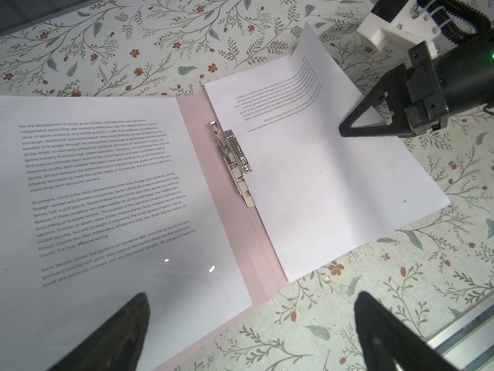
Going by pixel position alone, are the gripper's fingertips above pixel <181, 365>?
yes
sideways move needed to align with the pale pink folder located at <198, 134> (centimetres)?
left: 7.5 centimeters
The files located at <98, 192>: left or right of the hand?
left
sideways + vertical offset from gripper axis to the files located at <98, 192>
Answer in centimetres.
left: 16.9 centimeters; down: 2.4 centimeters
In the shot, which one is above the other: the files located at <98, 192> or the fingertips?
the files located at <98, 192>
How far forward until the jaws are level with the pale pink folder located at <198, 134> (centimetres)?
25.4 centimeters
